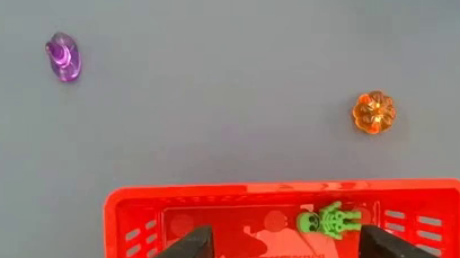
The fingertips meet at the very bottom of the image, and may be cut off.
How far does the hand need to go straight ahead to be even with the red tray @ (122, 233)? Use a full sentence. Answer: The forward offset of the red tray @ (122, 233) from the gripper's fingertips along the approach axis is 3.1 centimeters.
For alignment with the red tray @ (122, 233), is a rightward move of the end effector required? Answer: no
